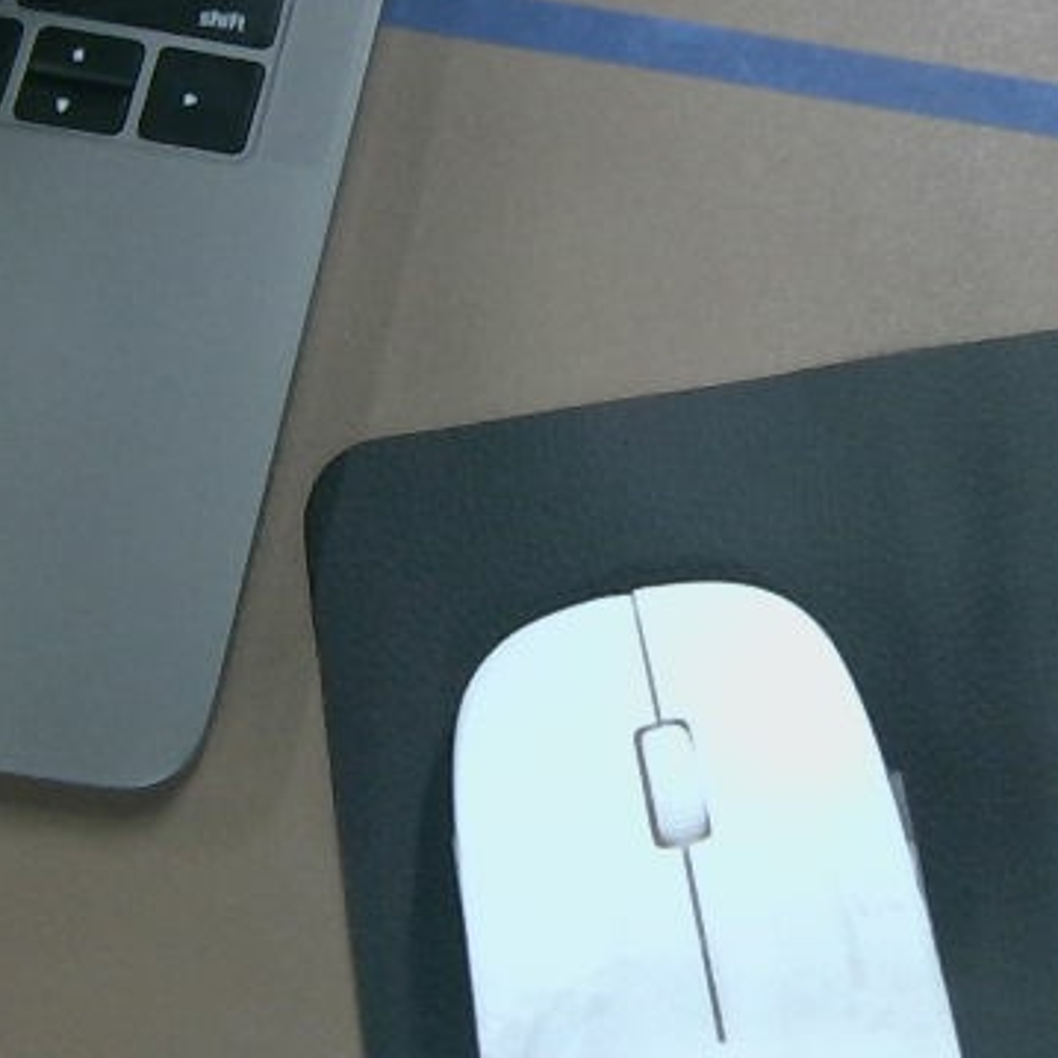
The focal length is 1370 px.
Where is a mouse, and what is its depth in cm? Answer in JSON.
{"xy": [685, 853], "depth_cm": 17.0}
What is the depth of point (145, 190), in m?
0.211
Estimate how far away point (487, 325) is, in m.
0.216
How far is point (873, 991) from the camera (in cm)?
16.1
